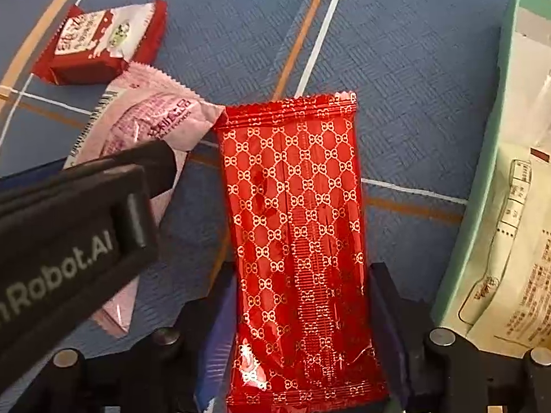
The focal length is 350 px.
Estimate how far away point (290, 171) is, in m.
0.121
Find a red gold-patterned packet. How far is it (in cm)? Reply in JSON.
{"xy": [293, 189], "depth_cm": 11.9}
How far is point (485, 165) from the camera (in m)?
0.114
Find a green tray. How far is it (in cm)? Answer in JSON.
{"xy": [505, 65], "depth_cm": 11.9}
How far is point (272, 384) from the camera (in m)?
0.103
